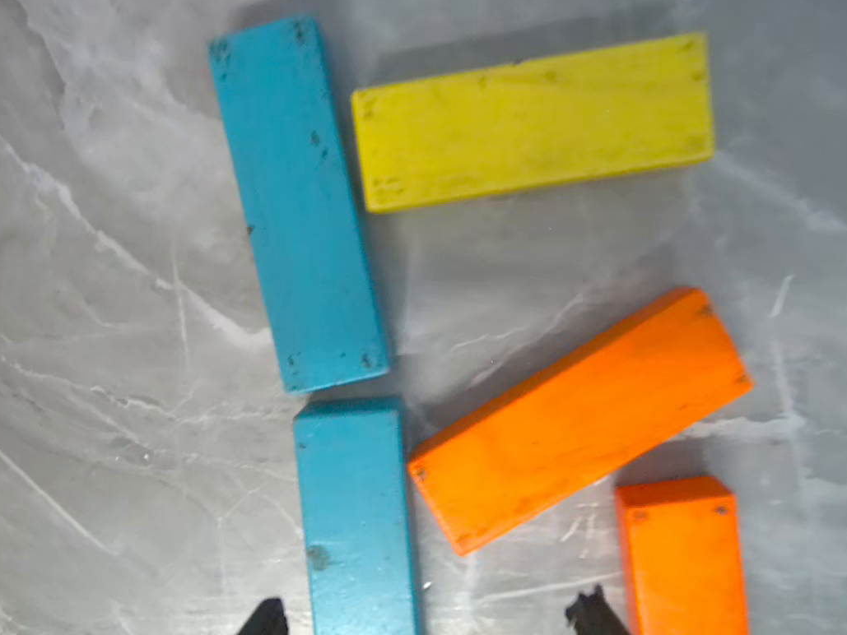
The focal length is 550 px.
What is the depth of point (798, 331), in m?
0.16
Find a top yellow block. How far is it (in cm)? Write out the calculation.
Location: (607, 111)
Edges: (359, 152), (710, 95)
Size in the image = √((710 - 359)² + (152 - 95)²) = 356 px
Actual size ≈ 9.0 cm
Depth = focal length × actual size / size in the image = 550 × 9.0 / 356 = 13.9 cm
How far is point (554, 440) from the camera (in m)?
0.15
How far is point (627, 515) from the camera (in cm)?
15.1
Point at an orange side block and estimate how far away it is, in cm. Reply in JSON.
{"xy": [678, 519], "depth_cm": 15.0}
